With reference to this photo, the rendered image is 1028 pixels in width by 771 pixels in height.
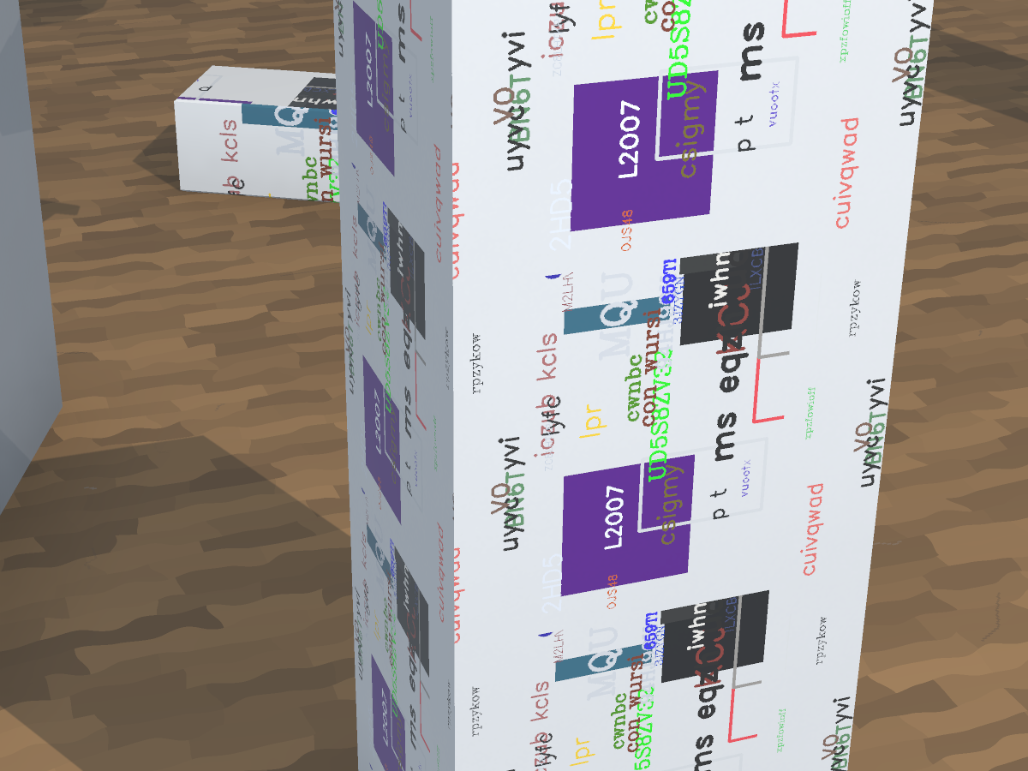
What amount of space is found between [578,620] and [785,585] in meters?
0.037

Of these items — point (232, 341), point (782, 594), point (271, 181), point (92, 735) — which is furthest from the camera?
point (271, 181)

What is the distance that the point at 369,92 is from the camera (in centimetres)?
29.8

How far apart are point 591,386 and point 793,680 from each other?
74 mm

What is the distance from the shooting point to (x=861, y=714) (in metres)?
0.432

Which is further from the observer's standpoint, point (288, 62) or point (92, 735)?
point (288, 62)

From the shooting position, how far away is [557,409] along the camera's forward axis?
0.934 feet

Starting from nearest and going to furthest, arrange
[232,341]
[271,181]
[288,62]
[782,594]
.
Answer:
[782,594], [232,341], [271,181], [288,62]

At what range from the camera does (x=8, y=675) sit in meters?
0.441

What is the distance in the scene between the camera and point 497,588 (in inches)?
11.63

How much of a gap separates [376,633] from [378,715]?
1.9 cm

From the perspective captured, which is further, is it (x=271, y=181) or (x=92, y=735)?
(x=271, y=181)

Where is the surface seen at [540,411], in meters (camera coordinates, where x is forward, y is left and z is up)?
(0.284, -0.004, -0.004)

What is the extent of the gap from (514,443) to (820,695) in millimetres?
82

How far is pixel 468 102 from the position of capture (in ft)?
0.847

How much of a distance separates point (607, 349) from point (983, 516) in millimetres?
258

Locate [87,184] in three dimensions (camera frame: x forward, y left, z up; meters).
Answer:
(0.726, 0.163, 0.077)

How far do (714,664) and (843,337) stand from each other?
2.39 inches

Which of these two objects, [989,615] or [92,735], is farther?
[989,615]

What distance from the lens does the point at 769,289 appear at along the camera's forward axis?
288 millimetres

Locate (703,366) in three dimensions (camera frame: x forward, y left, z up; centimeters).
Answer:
(29.0, -2.9, 0.3)

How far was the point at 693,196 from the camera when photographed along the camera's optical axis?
10.89 inches

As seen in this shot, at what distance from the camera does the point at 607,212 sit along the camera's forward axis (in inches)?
10.75
